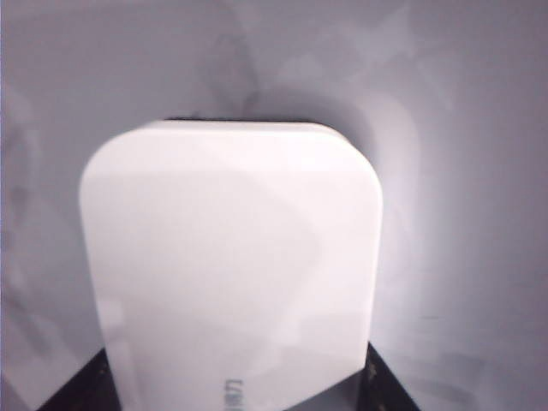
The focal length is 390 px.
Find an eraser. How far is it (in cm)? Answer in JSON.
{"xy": [232, 257], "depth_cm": 8.3}
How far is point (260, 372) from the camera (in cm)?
9.4
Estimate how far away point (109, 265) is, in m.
0.083
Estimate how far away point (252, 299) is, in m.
0.087
